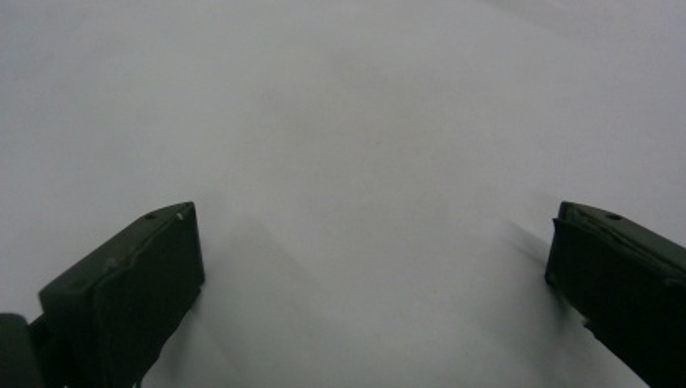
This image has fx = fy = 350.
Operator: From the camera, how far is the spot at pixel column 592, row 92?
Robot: Close to 12.4 cm.
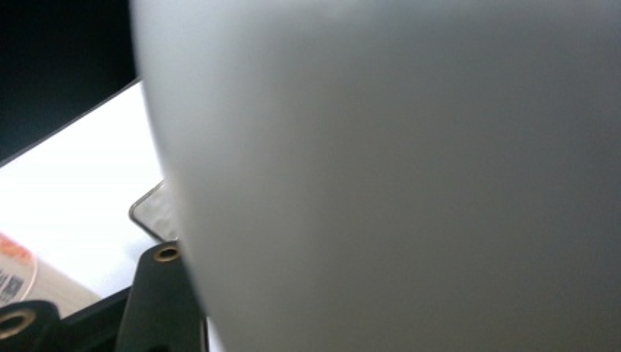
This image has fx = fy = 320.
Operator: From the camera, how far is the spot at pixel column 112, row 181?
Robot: Close to 37.0 cm.
